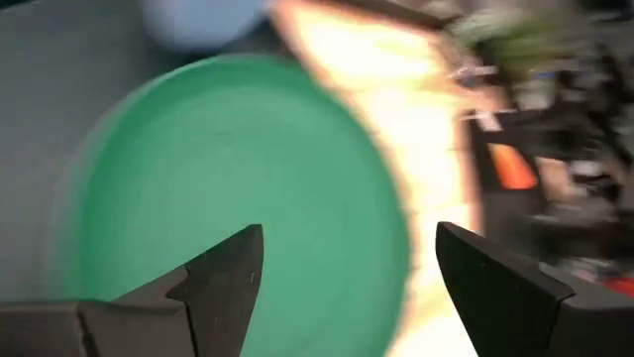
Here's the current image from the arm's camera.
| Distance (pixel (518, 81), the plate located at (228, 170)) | 457 millimeters |
